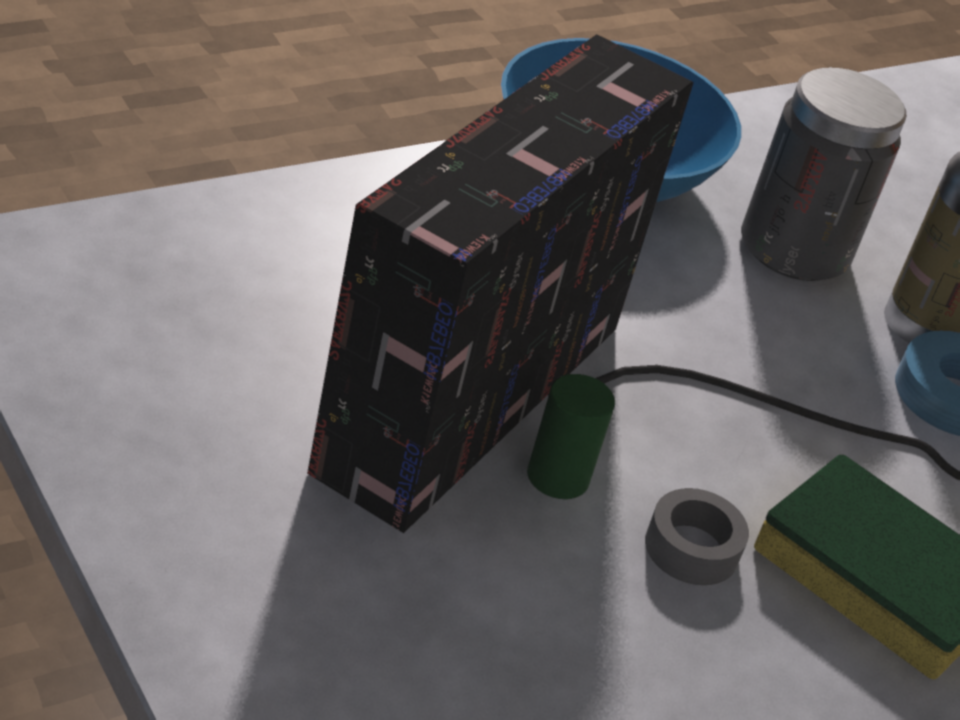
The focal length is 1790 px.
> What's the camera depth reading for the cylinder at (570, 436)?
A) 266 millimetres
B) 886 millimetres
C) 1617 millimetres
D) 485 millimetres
B
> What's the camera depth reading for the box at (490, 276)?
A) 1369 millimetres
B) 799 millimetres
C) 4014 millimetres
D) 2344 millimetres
B
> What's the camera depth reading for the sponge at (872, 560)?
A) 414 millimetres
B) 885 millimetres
B
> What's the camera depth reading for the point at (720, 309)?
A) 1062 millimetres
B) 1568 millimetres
A
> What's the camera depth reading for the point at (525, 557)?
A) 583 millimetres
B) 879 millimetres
B
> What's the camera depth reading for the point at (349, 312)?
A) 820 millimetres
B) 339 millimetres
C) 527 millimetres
A
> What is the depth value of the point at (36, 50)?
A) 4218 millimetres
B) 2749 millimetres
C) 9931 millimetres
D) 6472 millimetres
B
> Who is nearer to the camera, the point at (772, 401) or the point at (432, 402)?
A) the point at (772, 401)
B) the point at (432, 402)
B
